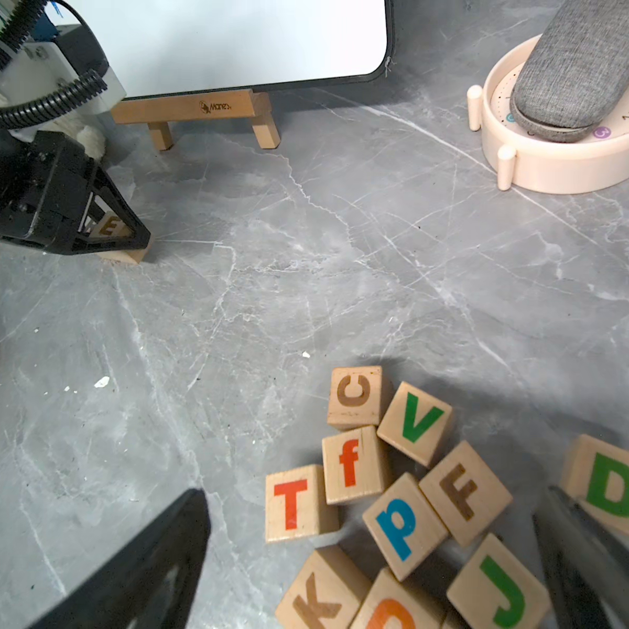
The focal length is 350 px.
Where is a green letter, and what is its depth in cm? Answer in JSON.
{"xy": [606, 466], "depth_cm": 15.1}
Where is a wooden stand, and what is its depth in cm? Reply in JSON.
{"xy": [239, 103], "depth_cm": 32.3}
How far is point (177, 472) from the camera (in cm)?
23.4
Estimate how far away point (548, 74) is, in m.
0.21
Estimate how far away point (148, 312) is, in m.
0.31
